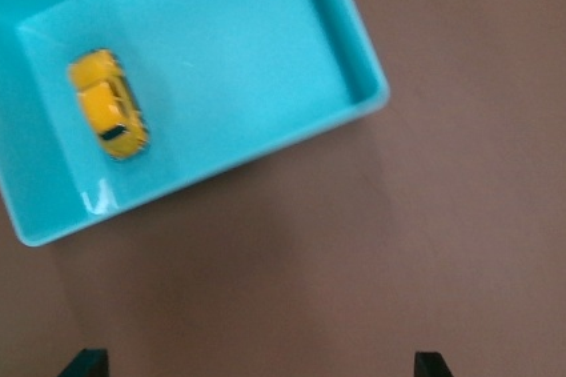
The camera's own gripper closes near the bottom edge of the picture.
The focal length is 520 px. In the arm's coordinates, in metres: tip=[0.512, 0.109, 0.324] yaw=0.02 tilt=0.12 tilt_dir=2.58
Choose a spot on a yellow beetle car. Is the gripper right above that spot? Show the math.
Yellow beetle car: at (107, 100)
Going straight down, the gripper lands at: (322, 224)
Gap right in the picture ≈ -0.195 m
Gap up in the picture ≈ 0.121 m
Picture right, in the arm's axes = (cos(yaw), sin(yaw)) = (cos(0.02), sin(0.02)) = (1.000, 0.020)
Picture up, in the arm's axes = (-sin(yaw), cos(yaw)) = (-0.020, 1.000)
Move = gap right × picture right + gap up × picture up = -0.195 × (1.000, 0.020) + 0.121 × (-0.020, 1.000) = (-0.197, 0.117) m
New position = tip + move = (0.512, 0.109) + (-0.197, 0.117) = (0.315, 0.226) m
Length of the move = √((-0.197)² + 0.117²) = 0.229 m
Lined up (within 0.02 m)? 0.229 ≥ 0.02, so no
